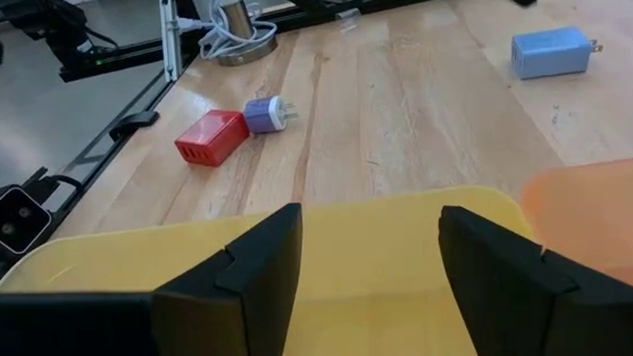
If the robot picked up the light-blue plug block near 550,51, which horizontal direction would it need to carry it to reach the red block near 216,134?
left
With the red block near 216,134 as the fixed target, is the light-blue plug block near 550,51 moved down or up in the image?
down
